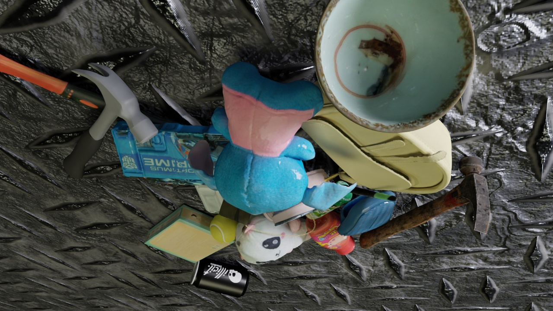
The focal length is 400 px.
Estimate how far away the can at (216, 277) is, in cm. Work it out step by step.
Opposite edges: (193, 270), (248, 283)
Real span ≈ 15.4 cm
Apparent span = √((248 - 193)² + (283 - 270)²) = 57 px
Distance from the camera = focal length · real span / apparent span = 400 · 15.4 / 57 = 108.1 cm
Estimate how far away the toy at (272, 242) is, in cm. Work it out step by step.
Opposite edges: (236, 248), (305, 223)
Real span ≈ 15.3 cm
Apparent span = √((305 - 236)² + (248 - 223)²) = 73 px
Distance from the camera = focal length · real span / apparent span = 400 · 15.3 / 73 = 83.8 cm
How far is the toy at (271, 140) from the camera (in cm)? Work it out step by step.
Opposite edges: (206, 185), (355, 185)
Real span ≈ 18.7 cm
Apparent span = 355 - 206 = 149 px
Distance from the camera = focal length · real span / apparent span = 400 · 18.7 / 149 = 50.2 cm
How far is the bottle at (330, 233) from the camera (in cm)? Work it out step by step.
Opposite edges: (321, 216), (344, 255)
Real span ≈ 9.4 cm
Apparent span = √((344 - 321)² + (255 - 216)²) = 45 px
Distance from the camera = focal length · real span / apparent span = 400 · 9.4 / 45 = 83.6 cm
